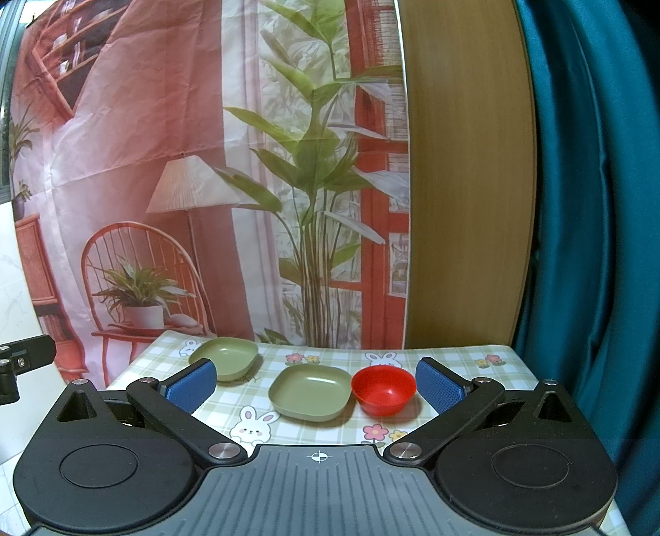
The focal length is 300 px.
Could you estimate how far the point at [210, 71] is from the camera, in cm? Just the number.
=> 52.3
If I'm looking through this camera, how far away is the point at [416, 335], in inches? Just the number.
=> 29.1
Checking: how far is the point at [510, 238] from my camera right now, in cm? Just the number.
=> 60.6
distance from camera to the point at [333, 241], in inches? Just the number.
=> 26.3
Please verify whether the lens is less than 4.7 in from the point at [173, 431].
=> yes
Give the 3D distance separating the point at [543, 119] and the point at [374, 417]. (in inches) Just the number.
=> 28.2
